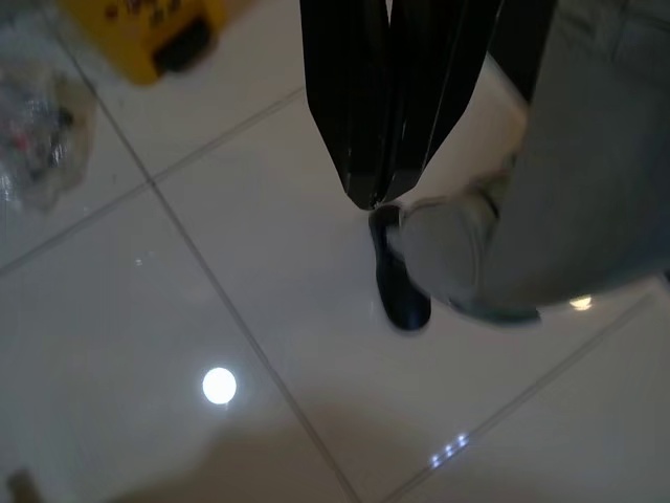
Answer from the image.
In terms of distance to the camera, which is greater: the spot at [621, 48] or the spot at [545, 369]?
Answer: the spot at [545, 369]
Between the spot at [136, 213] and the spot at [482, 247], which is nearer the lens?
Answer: the spot at [482, 247]
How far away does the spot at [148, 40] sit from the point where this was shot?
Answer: 59.4 centimeters
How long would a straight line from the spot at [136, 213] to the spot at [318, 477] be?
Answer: 47.4 centimeters
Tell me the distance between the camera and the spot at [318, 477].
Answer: 58.5 centimeters
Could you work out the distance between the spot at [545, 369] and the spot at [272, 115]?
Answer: 58.1 centimeters
